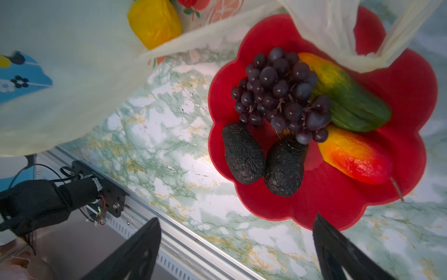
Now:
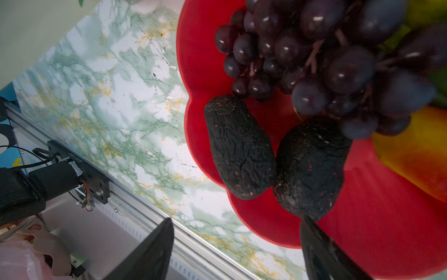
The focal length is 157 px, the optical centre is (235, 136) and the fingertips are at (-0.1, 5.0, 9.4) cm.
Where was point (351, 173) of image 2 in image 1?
[313, 171]
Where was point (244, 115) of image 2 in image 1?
[247, 133]
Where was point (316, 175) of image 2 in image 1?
[287, 165]
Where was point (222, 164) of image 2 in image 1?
[234, 160]
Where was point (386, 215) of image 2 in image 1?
[332, 193]
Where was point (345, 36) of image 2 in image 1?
[292, 97]
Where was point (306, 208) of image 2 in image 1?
[283, 186]
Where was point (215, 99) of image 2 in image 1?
[230, 124]
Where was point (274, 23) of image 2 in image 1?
[262, 90]
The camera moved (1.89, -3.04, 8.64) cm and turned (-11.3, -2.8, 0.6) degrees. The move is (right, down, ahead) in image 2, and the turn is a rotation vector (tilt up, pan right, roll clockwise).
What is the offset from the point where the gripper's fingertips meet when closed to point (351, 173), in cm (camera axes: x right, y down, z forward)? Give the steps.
Match in image 1: (313, 171)
Lens distortion: small
Corrected for the turn = (313, 171) rotated by (11.3, 2.8, -0.6) degrees = (321, 139)
Shift in y = 139 - 173 = -34 px
Pixels from centre = 139 - 136 = 3 px
Depth = (focal length * move down - pixels from centre * move ahead) / shift = (157 * (-3.04) - 3 * 8.64) / (-34) = (-477.28 - 25.92) / (-34) = -503.2 / (-34) = 14.8 cm
Right of the camera ~ 10.9 cm
Down from the camera ~ 3.3 cm
From the fingertips = (right, down, depth) - fingertips = (10.9, 3.3, 14.8) - (-0.1, 5.0, 9.4) = (11.0, -1.7, 5.4) cm
Would the fingertips close on that exact spot? no
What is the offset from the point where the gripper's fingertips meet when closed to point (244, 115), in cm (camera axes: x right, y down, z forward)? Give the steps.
Match in image 1: (247, 133)
Lens distortion: small
Corrected for the turn = (247, 133) rotated by (11.3, 2.8, -0.6) degrees = (255, 101)
Shift in y = 101 - 115 = -14 px
Pixels from centre = 101 - 136 = -35 px
Depth = (focal length * move down - pixels from centre * move ahead) / shift = (157 * (-3.04) - (-35) * 8.64) / (-14) = (-477.28 - (-302.4)) / (-14) = -174.88 / (-14) = 12.5 cm
Right of the camera = (x - centre x) * depth / focal length = (244 - 235) * 12.5 / 157 = 0.7 cm
Down from the camera = (y - centre y) * depth / focal length = (115 - 136) * 12.5 / 157 = -1.7 cm
From the fingertips = (right, down, depth) - fingertips = (0.7, -1.7, 12.5) - (-0.1, 5.0, 9.4) = (0.8, -6.7, 3.1) cm
Would the fingertips close on that exact spot? no
